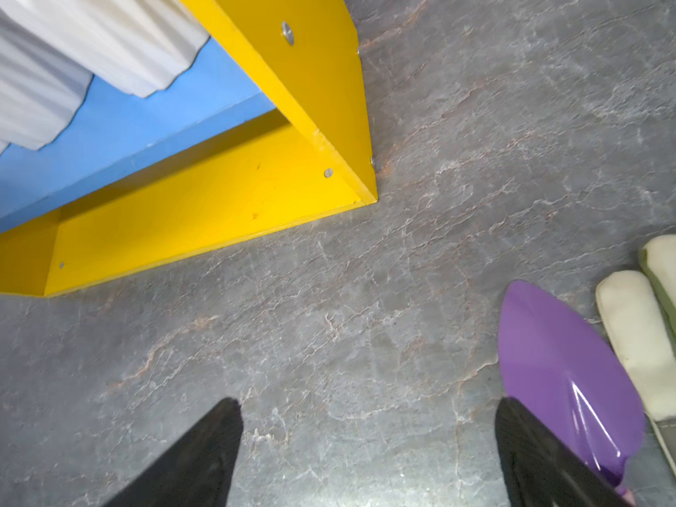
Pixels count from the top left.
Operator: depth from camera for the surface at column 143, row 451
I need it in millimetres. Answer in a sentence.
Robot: Along the camera's viewing axis, the surface at column 143, row 451 is 324 mm out.
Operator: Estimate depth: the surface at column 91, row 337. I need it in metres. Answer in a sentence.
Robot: Relative to the camera, the surface at column 91, row 337 sits at a depth of 0.405 m.
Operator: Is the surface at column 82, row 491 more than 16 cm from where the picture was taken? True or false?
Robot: True
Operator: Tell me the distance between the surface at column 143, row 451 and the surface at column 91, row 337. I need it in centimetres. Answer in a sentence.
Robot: The Euclidean distance from the surface at column 143, row 451 to the surface at column 91, row 337 measures 16.3 cm.
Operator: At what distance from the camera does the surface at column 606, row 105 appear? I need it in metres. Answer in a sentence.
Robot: The surface at column 606, row 105 sits 0.202 m from the camera.
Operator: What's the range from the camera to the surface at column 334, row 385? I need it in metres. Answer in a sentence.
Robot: From the lens, the surface at column 334, row 385 is about 0.249 m away.
